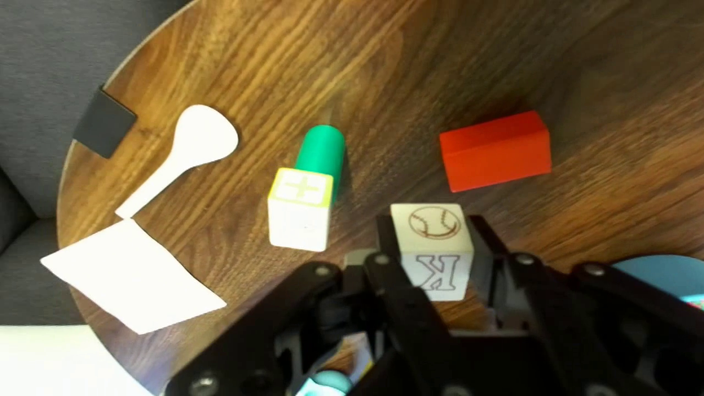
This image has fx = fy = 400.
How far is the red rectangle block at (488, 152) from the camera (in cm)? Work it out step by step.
Actual span: about 5.9 cm
Edges: (443, 162), (549, 139)
Apparent span = sqrt((549 - 443)^2 + (162 - 139)^2) = 108 px
Distance from the camera = focal length * actual span / apparent span = 400 * 5.9 / 108 = 21.9 cm
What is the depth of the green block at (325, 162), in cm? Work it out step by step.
Actual span: about 2.8 cm
Edges: (298, 156), (343, 167)
Apparent span = sqrt((343 - 298)^2 + (167 - 156)^2) = 46 px
Distance from the camera = focal length * actual span / apparent span = 400 * 2.8 / 46 = 24.3 cm
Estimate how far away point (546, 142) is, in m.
0.228
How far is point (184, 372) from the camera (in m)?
0.082
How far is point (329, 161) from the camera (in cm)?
23.7
